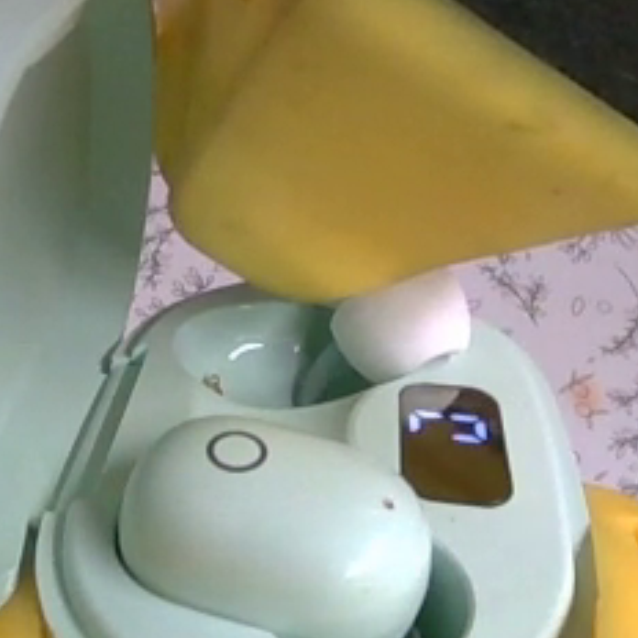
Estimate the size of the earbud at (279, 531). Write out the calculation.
Physical size ≈ 2.2 cm
Opposite edges: (136, 470), (424, 594)
Apparent size = √((424 − 136)² + (594 − 470)²) = 314 px
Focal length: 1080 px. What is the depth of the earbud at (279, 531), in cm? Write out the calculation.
Depth = focal length × physical size ÷ apparent size = 1080 × 2.2 ÷ 314 = 7.6 cm
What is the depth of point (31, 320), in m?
0.090
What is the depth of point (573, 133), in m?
0.067
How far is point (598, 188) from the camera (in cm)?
7.0
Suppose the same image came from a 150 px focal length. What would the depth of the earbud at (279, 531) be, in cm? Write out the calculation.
Depth = focal length × physical size ÷ apparent size = 150 × 2.2 ÷ 314 = 1.1 cm
